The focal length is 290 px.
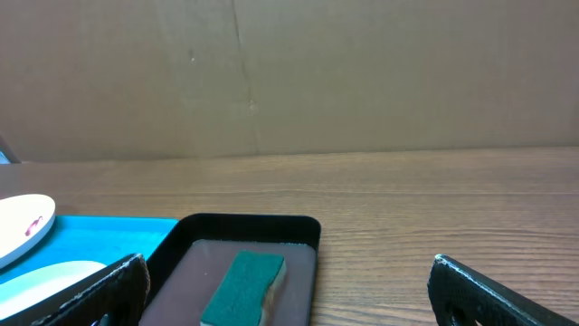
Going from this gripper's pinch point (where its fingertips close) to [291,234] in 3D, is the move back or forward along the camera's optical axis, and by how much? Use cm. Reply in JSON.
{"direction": "forward", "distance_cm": 27.7}

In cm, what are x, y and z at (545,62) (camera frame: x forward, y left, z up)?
(48.5, -43.0, 16.6)

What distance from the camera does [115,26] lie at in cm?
57.4

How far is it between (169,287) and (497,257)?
1.207 ft

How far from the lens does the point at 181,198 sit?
0.52 meters

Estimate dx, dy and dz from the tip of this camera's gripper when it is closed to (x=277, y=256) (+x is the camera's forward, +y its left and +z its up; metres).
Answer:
(0.224, 0.010, -0.068)

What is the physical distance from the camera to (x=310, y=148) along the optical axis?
0.63m

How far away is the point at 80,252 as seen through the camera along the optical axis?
1.334ft

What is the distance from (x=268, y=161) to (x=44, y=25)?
54.0cm

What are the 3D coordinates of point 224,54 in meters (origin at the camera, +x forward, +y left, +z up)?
(0.564, 0.119, 0.206)

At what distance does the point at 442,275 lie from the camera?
0.09 metres

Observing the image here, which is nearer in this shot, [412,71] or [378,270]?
[378,270]

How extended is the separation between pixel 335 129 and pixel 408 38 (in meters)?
0.21

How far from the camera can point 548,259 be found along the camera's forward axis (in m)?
0.31

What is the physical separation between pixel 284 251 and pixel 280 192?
153mm

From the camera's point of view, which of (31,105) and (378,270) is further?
(31,105)

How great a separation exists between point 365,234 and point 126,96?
0.58 meters

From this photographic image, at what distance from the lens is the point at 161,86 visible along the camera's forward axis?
61.7cm

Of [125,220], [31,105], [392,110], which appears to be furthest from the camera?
[31,105]

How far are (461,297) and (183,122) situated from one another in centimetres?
64.7

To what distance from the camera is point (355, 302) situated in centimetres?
29.2

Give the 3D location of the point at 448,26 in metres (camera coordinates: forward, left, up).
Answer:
(0.484, -0.268, 0.225)

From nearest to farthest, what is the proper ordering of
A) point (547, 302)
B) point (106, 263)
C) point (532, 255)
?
point (547, 302)
point (532, 255)
point (106, 263)

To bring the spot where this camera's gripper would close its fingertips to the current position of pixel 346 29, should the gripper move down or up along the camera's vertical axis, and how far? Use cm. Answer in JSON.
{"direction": "up", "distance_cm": 26.6}

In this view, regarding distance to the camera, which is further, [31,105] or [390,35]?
[31,105]

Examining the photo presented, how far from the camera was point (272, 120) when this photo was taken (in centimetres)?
61.4

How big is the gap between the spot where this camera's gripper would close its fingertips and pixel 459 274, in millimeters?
50
